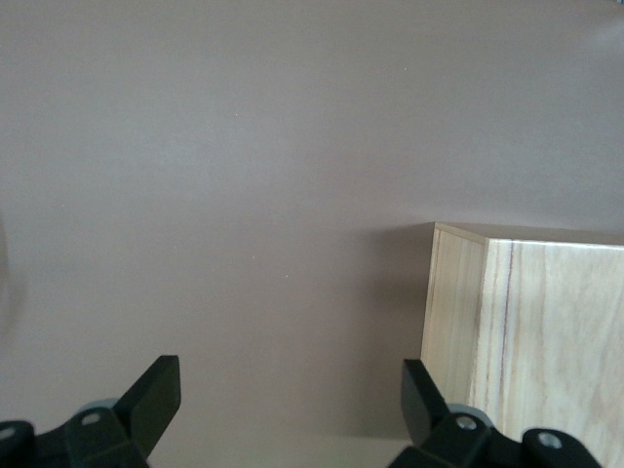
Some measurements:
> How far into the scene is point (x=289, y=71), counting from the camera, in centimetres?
62.2cm
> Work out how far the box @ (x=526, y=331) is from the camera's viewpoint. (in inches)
17.8in
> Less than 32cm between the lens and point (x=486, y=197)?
No
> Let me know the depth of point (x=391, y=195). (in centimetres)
64.5cm
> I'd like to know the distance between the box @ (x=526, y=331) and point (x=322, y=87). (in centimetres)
46.8cm
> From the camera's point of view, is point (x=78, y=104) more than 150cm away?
No
